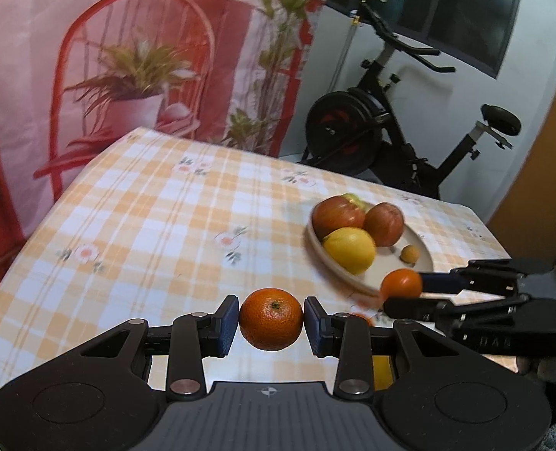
<question>Range to the worktop located at (153, 220)? Report lengths in centimeters. Answer in JSON.</question>
<answer>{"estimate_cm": 33.6}</answer>
<question>Distance between the lemon located at (349, 249) and the bowl located at (422, 251) please
Report lengths in centimeters. Answer in JSON.</question>
<answer>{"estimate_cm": 16.6}</answer>
<question>Point (442, 194) is how far from the camera? Report lengths in centimeters. Answer in JSON.</question>
<answer>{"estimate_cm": 145.2}</answer>
<question>Report the point-to-point distance between the worktop located at (153, 220) and point (382, 272). Report lengths in centimeters. Answer in JSON.</question>
<answer>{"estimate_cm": 30.6}</answer>
